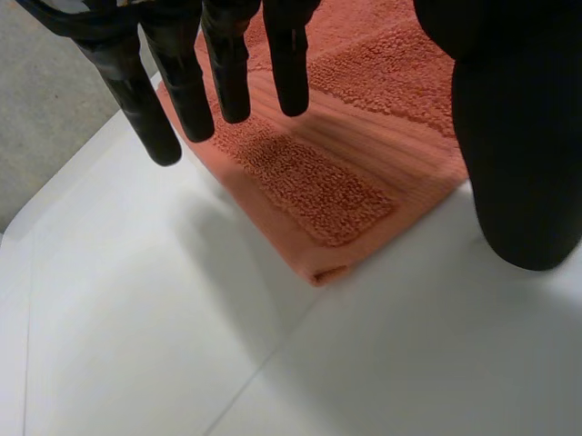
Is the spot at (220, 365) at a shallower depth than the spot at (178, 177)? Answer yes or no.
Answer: yes
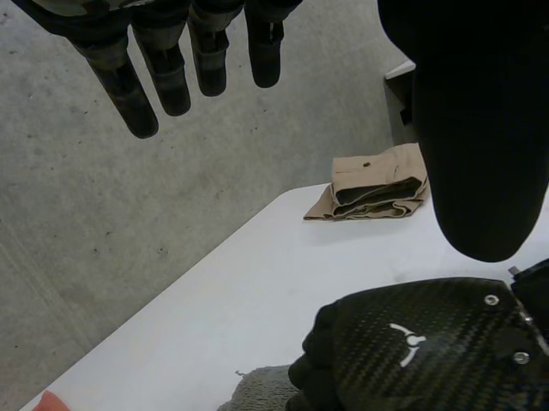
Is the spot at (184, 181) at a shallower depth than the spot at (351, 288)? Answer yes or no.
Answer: no
